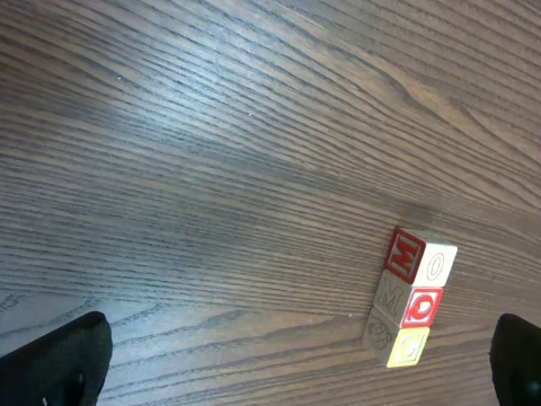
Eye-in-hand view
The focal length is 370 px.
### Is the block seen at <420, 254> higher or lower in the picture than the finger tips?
higher

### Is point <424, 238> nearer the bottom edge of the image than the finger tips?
no

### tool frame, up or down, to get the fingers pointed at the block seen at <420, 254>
down

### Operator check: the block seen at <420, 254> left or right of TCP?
right

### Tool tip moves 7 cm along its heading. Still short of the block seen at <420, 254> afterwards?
yes

